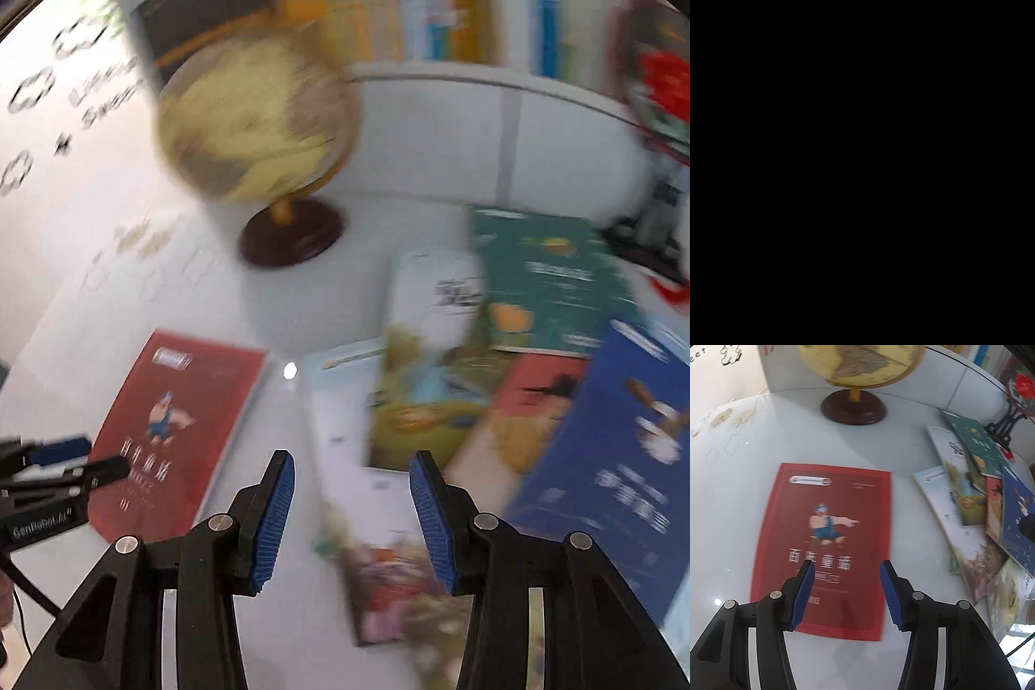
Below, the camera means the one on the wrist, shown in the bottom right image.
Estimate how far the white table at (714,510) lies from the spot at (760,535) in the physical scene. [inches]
4.1 in
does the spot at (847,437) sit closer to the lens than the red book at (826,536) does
no
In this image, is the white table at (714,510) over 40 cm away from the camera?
no
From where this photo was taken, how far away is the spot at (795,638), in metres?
0.139 m
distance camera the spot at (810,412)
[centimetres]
26.4 cm
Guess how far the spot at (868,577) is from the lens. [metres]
0.176 m
